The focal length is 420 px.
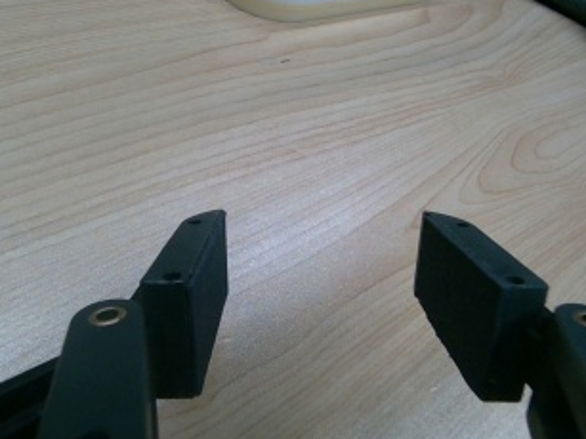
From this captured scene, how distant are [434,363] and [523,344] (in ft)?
0.21

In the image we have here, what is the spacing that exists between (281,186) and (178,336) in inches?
3.76

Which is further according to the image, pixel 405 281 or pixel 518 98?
pixel 518 98

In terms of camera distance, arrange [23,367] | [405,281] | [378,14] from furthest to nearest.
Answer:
[378,14] > [405,281] > [23,367]

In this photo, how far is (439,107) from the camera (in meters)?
0.22

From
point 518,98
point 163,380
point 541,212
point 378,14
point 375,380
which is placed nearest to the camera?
point 163,380

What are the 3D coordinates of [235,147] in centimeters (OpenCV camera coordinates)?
(-2.3, -2.9, 16.5)

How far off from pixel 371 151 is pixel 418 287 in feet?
0.31

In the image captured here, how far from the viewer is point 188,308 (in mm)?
69

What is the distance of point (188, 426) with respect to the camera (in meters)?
0.10

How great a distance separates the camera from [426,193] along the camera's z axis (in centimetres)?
17.5

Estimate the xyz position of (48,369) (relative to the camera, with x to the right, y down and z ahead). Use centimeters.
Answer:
(-3.8, 2.3, 6.2)

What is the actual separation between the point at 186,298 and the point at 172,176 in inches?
3.51

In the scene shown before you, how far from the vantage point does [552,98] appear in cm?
25.2

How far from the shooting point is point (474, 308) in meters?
0.08

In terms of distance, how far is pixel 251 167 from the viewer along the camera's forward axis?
16.1 cm

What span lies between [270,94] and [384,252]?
9.1cm

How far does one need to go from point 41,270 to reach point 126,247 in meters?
0.02

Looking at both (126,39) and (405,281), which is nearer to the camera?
(405,281)

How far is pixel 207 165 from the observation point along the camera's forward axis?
0.512 feet

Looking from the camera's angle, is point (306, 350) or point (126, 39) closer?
point (306, 350)

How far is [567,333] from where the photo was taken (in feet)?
0.20

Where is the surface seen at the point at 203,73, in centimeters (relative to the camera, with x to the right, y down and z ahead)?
(-4.1, -6.7, 18.9)
